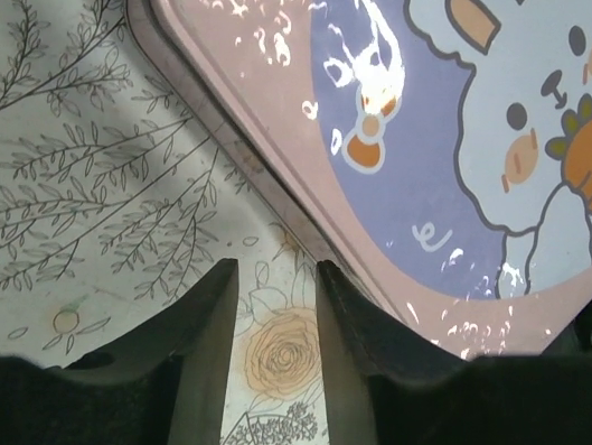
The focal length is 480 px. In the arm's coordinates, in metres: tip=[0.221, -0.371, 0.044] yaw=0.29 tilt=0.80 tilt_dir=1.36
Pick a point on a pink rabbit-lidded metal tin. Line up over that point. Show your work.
Pink rabbit-lidded metal tin: pixel (485, 89)
Spot straight below the gripper: (236, 240)
Gap right in the image ≈ 0.054 m
Gap up in the image ≈ 0.054 m
Image right, in the arm's axes = (cos(yaw), sin(yaw)) = (cos(0.29), sin(0.29)) = (0.958, 0.286)
Image up, in the arm's axes = (-sin(yaw), cos(yaw)) = (-0.286, 0.958)
Move = gap right · image right + gap up · image up = 0.054 · (0.958, 0.286) + 0.054 · (-0.286, 0.958) = (0.036, 0.067) m
New position = tip + move = (0.221, -0.371) + (0.036, 0.067) = (0.257, -0.304) m
Distance to move = √(0.036² + 0.067²) = 0.076 m
Lined up to begin with (within 0.02 m)? 0.076 ≥ 0.02, so no
